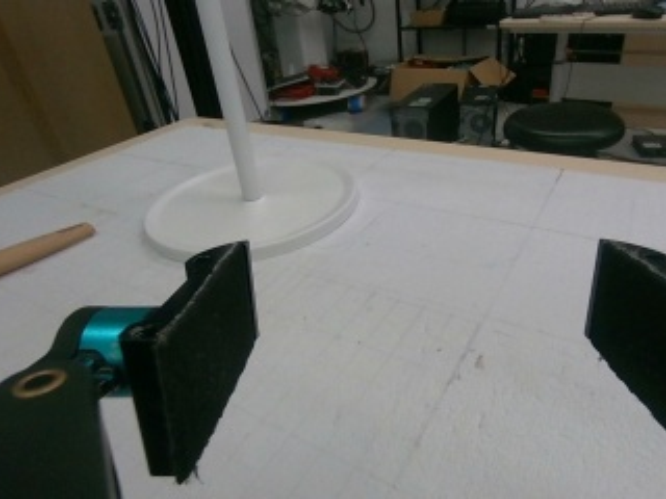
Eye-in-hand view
**Question:** What distance separates point (26, 125) from point (144, 229), in m?
**Answer:** 1.710 m

**Question:** How far back from the lens is point (573, 73), in m?
**Answer:** 1.830 m

**Question:** Distance from point (573, 73) to point (639, 418), in m?
**Answer:** 2.021 m

**Question:** Find the depth of point (26, 125). (Unit: m)
**Answer:** 1.778 m

**Question:** Point (144, 229) vs point (639, 418), which is nearer the lens?
**Answer:** point (639, 418)

**Question:** At what distance from the camera does point (254, 53) appear, in m?
**Answer:** 2.660 m

